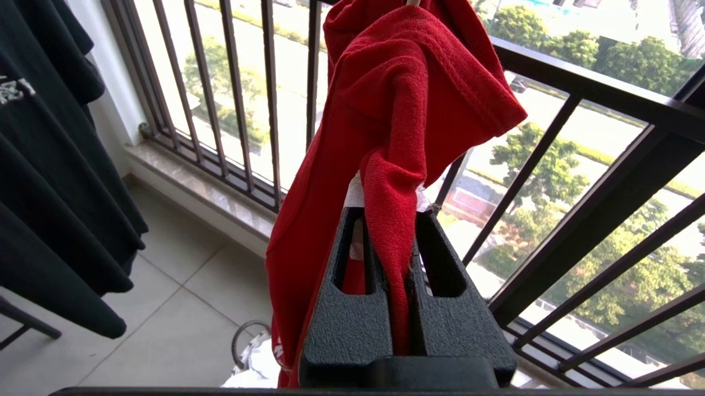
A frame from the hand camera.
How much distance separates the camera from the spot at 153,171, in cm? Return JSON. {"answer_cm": 146.2}
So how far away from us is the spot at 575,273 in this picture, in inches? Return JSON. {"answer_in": 32.2}
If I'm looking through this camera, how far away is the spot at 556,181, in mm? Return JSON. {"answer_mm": 737}
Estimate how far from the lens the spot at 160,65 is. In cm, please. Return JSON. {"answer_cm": 128.1}
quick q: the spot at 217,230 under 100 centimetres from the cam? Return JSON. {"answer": false}
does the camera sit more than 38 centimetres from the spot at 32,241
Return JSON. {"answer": true}
